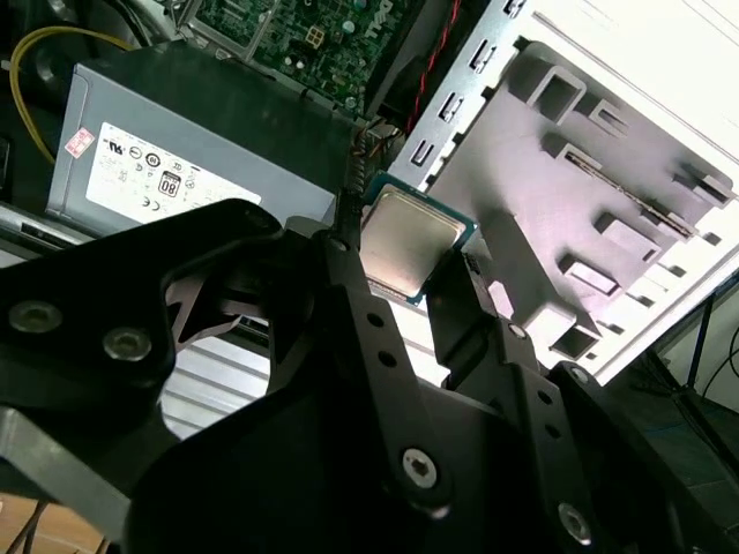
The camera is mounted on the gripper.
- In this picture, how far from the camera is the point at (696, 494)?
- Looks like 78.9 in.
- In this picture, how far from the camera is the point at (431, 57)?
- Looks like 7.3 in.
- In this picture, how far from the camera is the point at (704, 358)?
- Looks like 55.2 in.
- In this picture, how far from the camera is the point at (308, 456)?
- Looks like 2.6 in.
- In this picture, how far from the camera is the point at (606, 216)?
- Looks like 15.2 in.
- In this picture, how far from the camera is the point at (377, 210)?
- Looks like 5.7 in.
